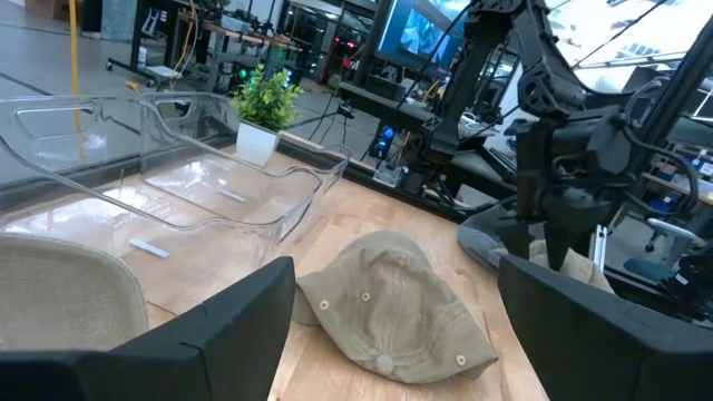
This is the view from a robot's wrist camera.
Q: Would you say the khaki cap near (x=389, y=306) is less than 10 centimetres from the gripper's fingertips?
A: no
